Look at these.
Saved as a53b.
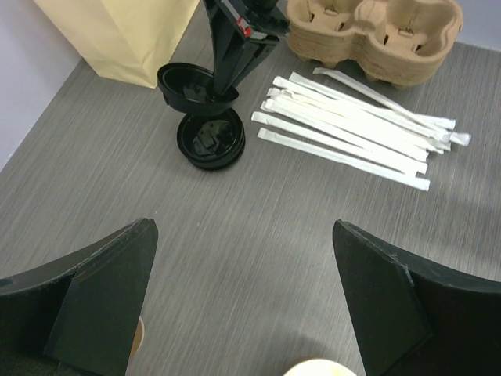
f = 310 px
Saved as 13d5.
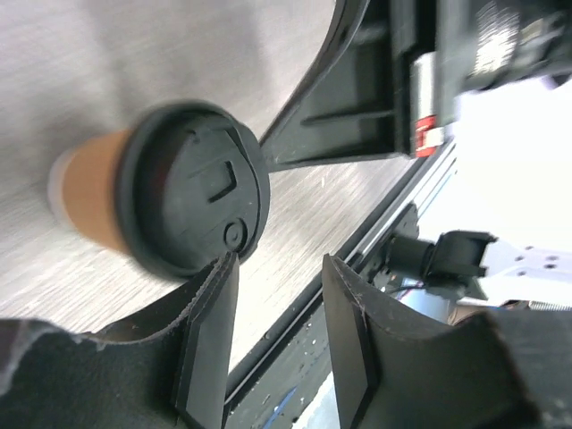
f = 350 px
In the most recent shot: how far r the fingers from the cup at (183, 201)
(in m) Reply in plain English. Distance from the claw tips to the cup at (183, 201) is estimated at 0.046 m.
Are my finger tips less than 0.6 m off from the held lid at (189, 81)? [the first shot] yes
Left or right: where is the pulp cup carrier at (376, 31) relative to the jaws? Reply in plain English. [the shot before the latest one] Measured against the claw, the pulp cup carrier at (376, 31) lies right.
